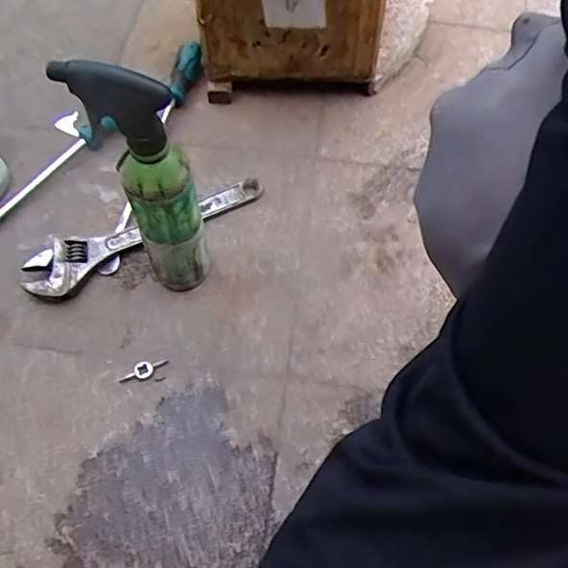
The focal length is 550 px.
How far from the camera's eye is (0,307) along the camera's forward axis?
59.2 centimetres

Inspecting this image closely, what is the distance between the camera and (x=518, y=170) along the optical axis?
23.4 centimetres

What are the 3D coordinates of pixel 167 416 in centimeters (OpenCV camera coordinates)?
(-11.5, 13.1, 54.4)

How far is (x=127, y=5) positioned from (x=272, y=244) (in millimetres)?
451

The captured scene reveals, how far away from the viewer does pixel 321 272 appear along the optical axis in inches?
24.38

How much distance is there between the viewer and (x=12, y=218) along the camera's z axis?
2.107 feet

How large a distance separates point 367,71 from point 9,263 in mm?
505

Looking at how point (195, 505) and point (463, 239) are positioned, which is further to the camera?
point (195, 505)

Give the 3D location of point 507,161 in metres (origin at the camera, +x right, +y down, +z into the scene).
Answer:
(0.098, -0.054, 0.242)

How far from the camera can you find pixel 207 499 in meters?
0.505

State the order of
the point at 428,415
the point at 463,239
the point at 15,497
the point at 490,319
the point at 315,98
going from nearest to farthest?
the point at 490,319 < the point at 428,415 < the point at 463,239 < the point at 15,497 < the point at 315,98

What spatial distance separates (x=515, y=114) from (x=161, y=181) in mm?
296

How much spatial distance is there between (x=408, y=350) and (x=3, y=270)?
45.3 centimetres

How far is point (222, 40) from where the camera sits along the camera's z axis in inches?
26.88

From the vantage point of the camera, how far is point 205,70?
0.756 metres

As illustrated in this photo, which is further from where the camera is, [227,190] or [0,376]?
[227,190]

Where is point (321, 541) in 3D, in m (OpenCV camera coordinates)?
(0.016, 0.107, 0.229)

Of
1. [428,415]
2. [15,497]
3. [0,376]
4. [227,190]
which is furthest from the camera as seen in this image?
[227,190]

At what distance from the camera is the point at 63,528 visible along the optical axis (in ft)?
1.611

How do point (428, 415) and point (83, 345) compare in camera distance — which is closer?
point (428, 415)

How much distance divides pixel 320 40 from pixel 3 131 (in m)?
0.413

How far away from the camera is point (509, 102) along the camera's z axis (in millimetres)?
253

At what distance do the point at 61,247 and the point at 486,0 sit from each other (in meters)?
0.760
